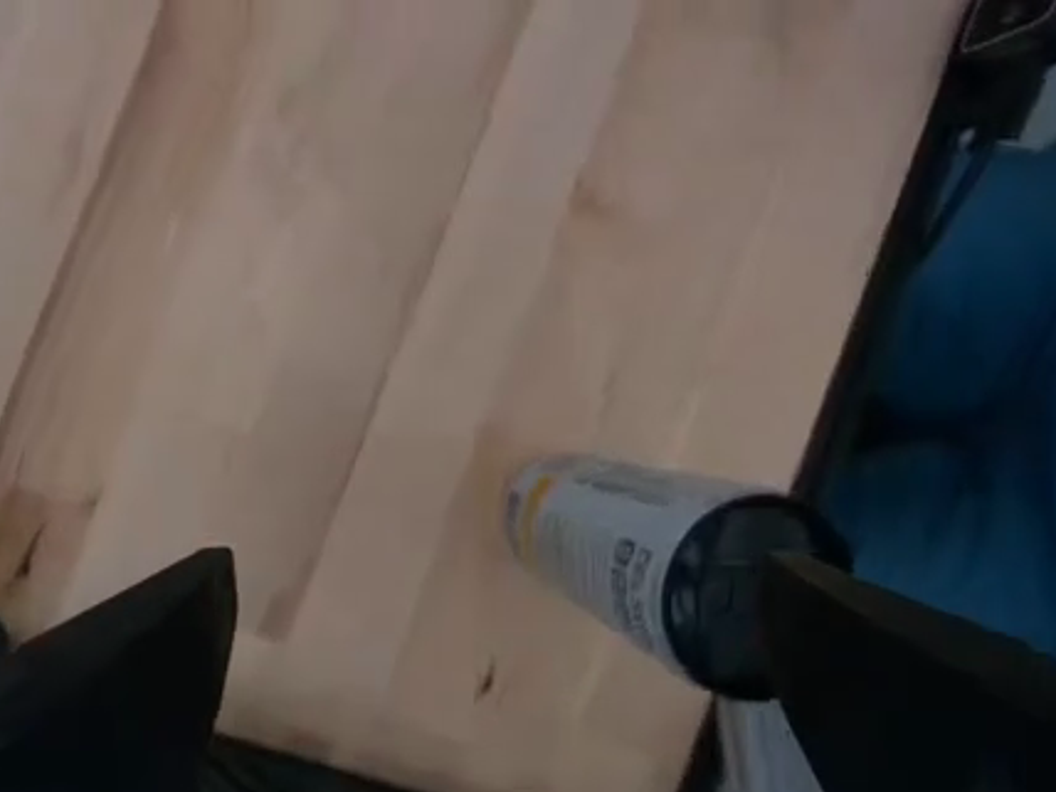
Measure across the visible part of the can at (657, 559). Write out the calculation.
Actual size: about 5.1 cm
Opposite edges: (616, 629), (706, 479)
Size in pixels = sqrt((706 - 616)^2 + (629 - 479)^2) = 175 px
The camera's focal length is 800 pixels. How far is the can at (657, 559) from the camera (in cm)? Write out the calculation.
Distance from the camera = focal length * actual size / size in pixels = 800 * 5.1 / 175 = 23.3 cm
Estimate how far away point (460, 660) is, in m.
0.36
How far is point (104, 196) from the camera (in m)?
0.32
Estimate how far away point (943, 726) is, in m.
0.07
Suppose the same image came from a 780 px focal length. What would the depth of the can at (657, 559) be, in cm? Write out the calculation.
Distance from the camera = focal length * actual size / size in pixels = 780 * 5.1 / 175 = 22.7 cm
